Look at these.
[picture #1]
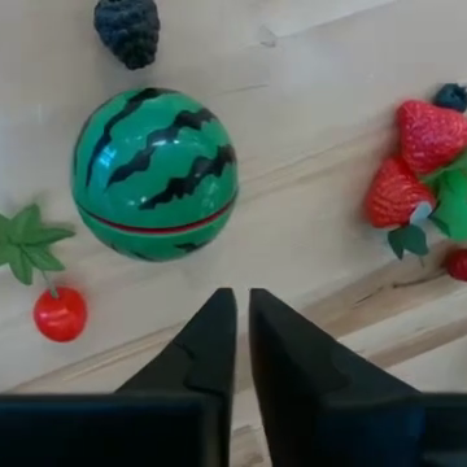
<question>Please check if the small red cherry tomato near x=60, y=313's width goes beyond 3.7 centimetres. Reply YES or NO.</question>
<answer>NO.</answer>
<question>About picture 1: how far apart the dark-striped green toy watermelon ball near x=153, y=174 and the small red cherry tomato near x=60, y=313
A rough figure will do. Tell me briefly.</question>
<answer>Approximately 10 centimetres.</answer>
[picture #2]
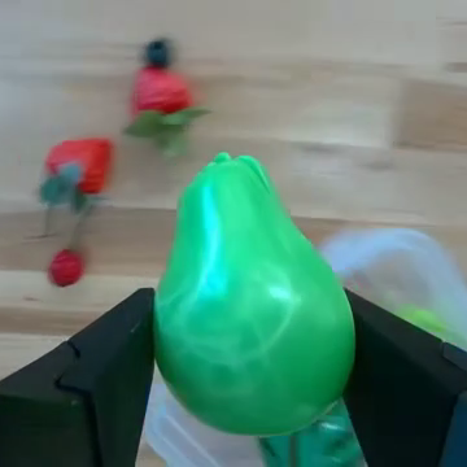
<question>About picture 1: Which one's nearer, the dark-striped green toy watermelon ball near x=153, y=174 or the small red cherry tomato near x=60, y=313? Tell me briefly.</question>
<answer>The dark-striped green toy watermelon ball is nearer the lens.</answer>
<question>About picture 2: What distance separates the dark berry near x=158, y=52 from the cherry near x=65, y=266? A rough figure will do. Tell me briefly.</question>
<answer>approx 13 centimetres</answer>
